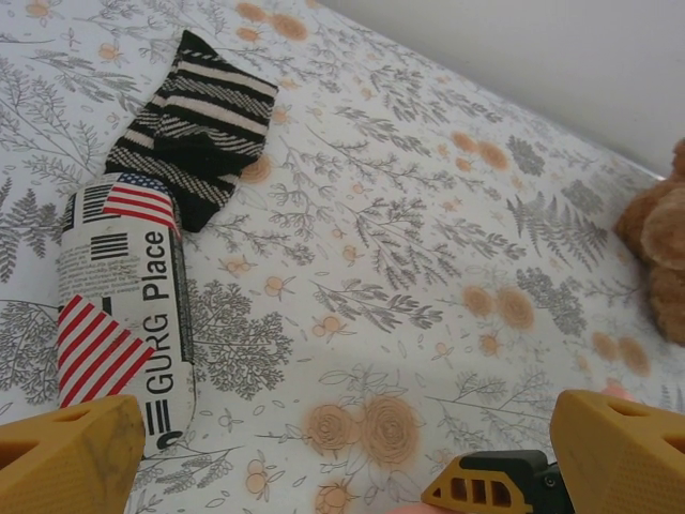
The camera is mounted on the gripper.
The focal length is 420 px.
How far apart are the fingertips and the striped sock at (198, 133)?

Approx. 0.267 meters.

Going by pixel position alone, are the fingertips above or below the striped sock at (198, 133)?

Below.

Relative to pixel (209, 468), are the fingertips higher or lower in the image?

Higher.

